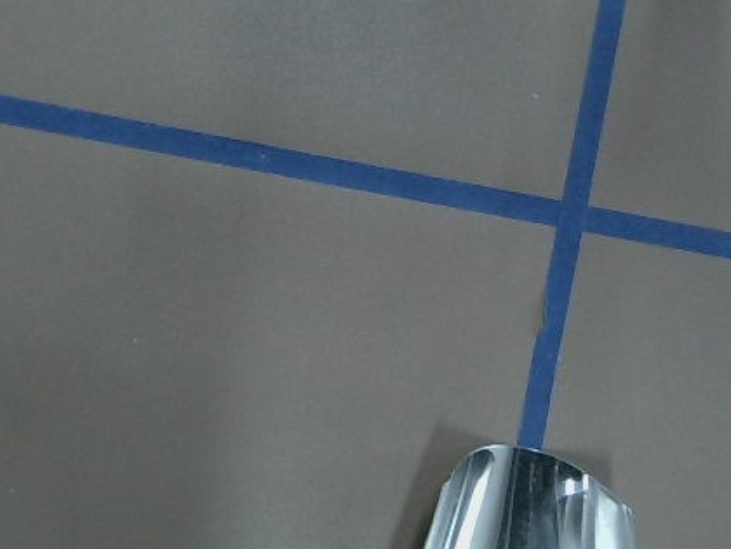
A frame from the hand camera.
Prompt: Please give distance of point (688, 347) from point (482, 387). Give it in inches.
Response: About 3.2 in apart.

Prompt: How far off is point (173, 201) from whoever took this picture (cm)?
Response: 29.6 cm from the camera.

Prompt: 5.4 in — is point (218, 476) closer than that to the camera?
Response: no

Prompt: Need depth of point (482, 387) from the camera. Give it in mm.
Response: Its depth is about 305 mm.

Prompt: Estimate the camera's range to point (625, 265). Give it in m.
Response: The depth is 0.312 m.

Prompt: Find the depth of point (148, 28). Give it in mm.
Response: Approximately 297 mm.

